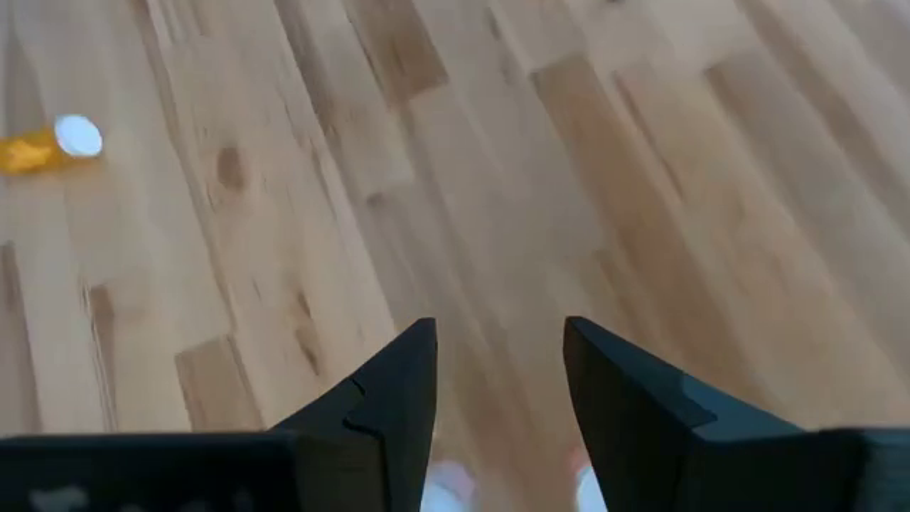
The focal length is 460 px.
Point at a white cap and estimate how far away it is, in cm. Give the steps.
Position in the image: (77, 132)
Edges: (78, 115), (78, 157)
Size in pixels = 157 - 115 = 42 px
Real size ≈ 2.7 cm
Distance from the camera = focal length * real size / size in pixels = 460 * 2.7 / 42 = 29.6 cm
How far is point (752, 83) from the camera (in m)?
0.27
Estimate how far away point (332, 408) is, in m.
0.06
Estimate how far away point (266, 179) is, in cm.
29.1
